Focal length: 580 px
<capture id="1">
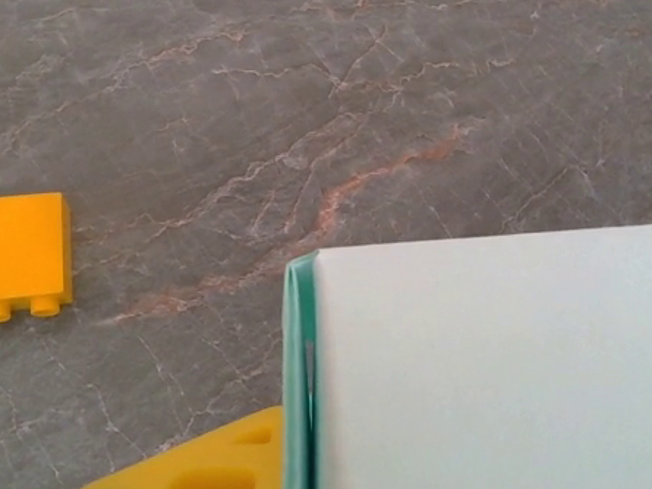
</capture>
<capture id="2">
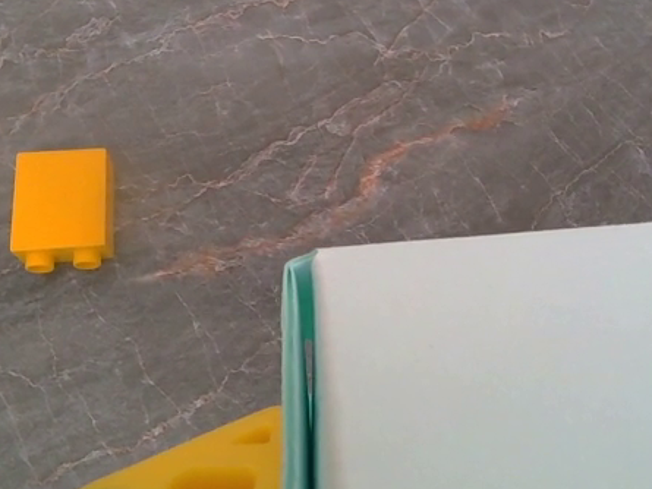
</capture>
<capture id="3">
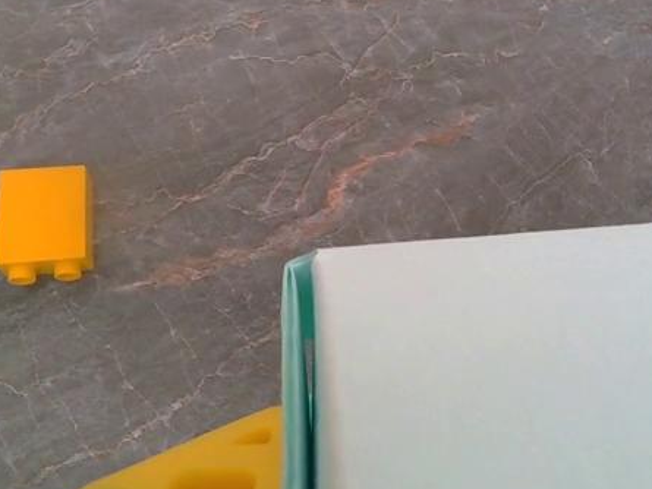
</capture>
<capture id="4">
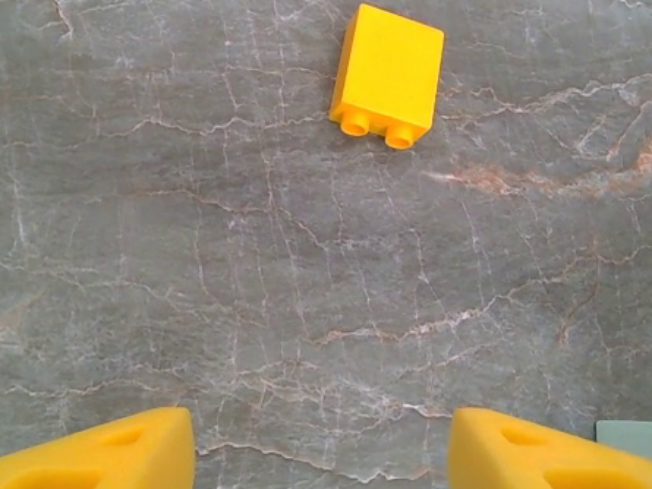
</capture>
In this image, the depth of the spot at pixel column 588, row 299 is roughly 8.3 in.
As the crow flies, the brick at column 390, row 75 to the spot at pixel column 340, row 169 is 1.4 in.
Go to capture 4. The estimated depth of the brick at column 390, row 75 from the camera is 7.4 in.
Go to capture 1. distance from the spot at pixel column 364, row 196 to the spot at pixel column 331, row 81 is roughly 2.4 in
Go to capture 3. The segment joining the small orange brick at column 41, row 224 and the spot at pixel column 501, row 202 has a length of 7.6 in.
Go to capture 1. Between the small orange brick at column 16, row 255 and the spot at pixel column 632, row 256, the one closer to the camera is the spot at pixel column 632, row 256.
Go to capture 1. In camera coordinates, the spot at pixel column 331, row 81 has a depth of 10.5 in.
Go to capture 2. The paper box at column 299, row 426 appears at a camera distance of 2.2 in.
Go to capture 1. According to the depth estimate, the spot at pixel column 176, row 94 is 9.8 in from the camera.
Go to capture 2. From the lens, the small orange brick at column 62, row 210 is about 7.8 in away.
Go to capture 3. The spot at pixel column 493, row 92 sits 11.3 in from the camera.
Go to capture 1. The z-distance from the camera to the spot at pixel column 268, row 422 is 3.3 in.
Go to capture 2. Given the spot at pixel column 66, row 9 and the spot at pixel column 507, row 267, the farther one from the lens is the spot at pixel column 66, row 9.
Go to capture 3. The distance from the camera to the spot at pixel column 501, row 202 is 10.4 in.
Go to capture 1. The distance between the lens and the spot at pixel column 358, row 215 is 9.6 in.
